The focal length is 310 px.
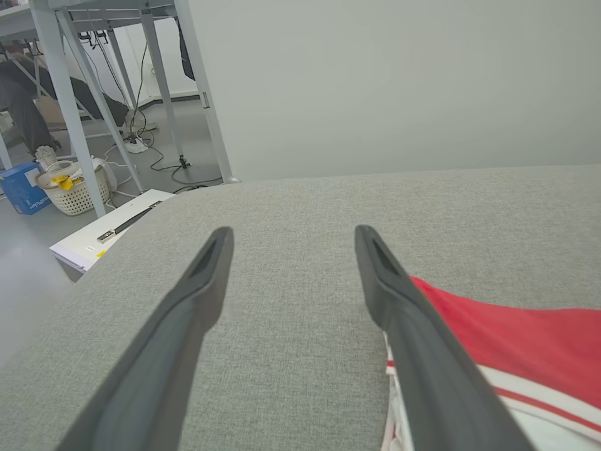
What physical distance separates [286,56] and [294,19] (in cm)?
5.5

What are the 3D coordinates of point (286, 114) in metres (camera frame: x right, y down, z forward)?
(-0.027, -0.207, 0.561)

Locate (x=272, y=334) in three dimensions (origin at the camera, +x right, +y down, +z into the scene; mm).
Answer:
(-21, 81, 229)

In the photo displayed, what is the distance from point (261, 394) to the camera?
19.5 centimetres

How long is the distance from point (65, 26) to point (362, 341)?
1384 millimetres

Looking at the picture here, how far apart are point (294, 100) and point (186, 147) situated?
1.372m

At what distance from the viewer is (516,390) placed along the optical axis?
0.174 m

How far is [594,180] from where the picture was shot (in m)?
0.338

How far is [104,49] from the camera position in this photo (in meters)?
2.091

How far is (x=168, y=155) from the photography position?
1680 millimetres

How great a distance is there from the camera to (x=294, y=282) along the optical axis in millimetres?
266

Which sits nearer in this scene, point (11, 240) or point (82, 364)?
point (82, 364)

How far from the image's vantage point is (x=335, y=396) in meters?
0.189

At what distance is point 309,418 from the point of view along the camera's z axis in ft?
0.595

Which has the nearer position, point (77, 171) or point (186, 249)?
point (186, 249)

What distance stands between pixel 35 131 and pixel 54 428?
7.500 ft

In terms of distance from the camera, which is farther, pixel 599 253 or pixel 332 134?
pixel 332 134
